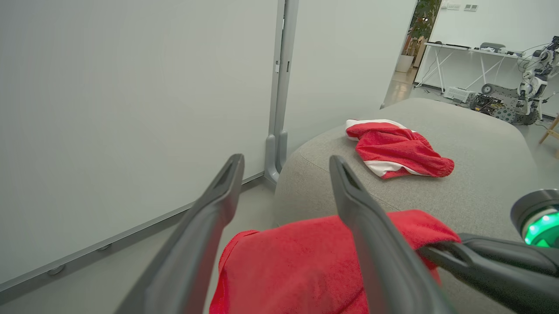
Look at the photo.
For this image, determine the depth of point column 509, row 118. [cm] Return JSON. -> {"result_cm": 205.8}
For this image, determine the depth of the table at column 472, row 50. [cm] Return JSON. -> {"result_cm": 284.2}
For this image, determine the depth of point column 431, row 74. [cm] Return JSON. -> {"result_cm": 342.3}
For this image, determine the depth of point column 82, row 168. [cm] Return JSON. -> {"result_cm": 43.1}
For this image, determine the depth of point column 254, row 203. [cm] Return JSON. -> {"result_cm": 81.4}
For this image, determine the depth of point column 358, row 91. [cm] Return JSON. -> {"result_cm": 112.5}
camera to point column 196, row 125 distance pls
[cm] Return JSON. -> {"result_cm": 58.0}
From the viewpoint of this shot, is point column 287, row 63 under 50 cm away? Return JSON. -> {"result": false}
